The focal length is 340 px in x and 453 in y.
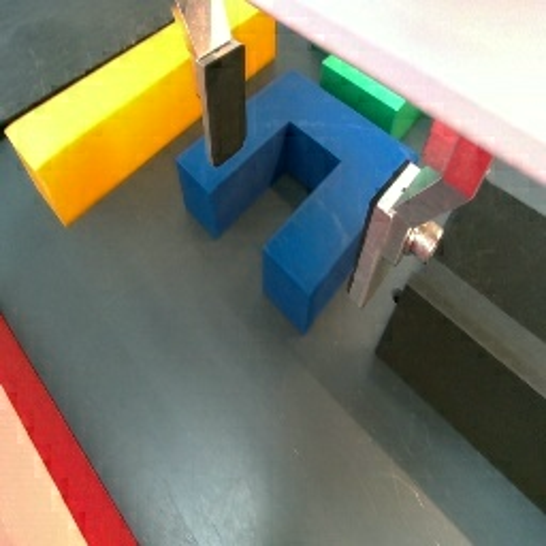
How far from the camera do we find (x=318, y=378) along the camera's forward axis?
0.544 ft

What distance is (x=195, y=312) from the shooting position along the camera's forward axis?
0.182 meters

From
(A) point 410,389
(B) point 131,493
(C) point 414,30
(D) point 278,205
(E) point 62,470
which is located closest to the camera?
(C) point 414,30

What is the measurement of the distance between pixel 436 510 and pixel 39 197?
262 millimetres

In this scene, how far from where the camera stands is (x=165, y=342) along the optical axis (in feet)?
0.571

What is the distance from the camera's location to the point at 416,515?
140mm

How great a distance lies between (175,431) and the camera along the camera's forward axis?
0.154 m

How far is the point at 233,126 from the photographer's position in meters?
0.171

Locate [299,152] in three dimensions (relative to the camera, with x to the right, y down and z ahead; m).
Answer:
(0.021, -0.059, 0.212)

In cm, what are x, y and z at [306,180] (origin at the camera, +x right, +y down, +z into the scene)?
(2.6, -4.7, 21.9)

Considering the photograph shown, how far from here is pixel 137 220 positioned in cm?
21.0

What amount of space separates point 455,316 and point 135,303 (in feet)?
0.508

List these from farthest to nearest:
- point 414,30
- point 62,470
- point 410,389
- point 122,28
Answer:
point 122,28
point 410,389
point 62,470
point 414,30

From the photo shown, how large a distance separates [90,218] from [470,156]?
0.676 ft

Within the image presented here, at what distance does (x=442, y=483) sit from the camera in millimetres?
145

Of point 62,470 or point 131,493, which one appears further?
point 131,493

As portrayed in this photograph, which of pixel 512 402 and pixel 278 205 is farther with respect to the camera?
pixel 278 205

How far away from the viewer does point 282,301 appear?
175 mm

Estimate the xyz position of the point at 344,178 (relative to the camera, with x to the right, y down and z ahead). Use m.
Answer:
(0.043, -0.040, 0.184)

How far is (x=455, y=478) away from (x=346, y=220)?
10.1 centimetres

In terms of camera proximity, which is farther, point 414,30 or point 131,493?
point 131,493

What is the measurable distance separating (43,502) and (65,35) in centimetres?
26.8

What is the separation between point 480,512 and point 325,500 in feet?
0.216
